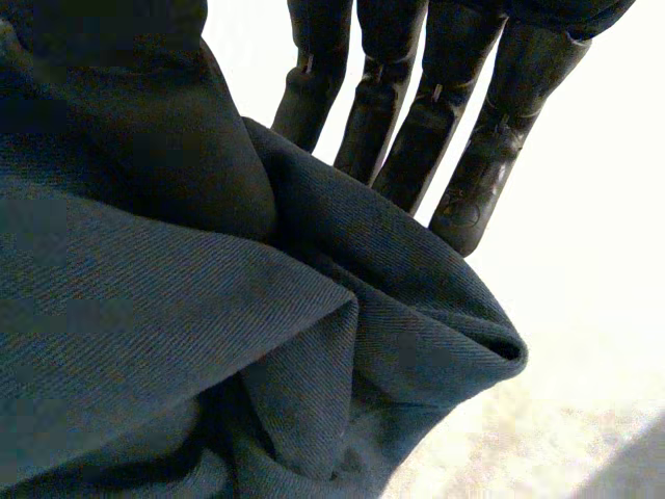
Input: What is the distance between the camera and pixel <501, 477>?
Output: 77.8 cm.
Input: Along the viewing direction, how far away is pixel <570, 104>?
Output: 55.7 cm.
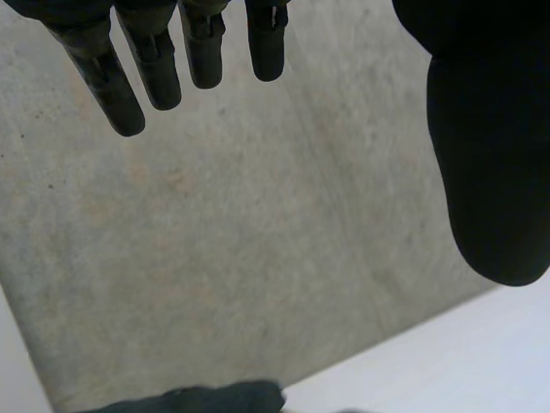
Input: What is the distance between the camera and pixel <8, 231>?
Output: 61.8 cm.
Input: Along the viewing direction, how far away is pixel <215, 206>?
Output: 66.2 cm.
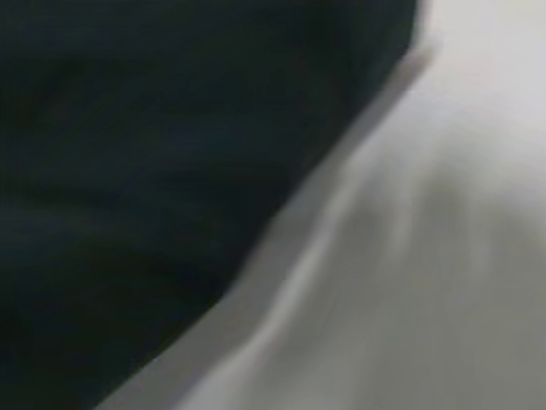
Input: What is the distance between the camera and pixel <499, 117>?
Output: 28.7 cm.
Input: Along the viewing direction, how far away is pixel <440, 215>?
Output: 23.1 cm.
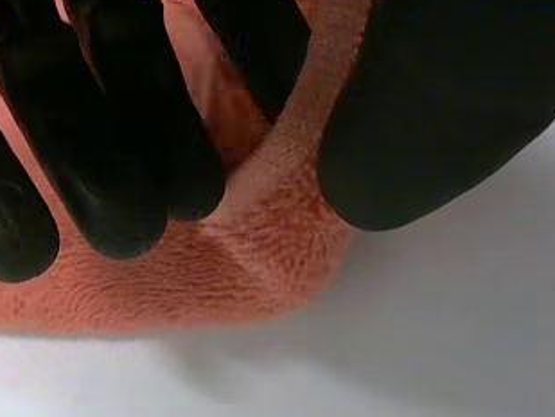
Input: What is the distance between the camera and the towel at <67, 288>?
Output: 19.1 cm.
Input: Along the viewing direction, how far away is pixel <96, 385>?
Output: 18.6 cm.
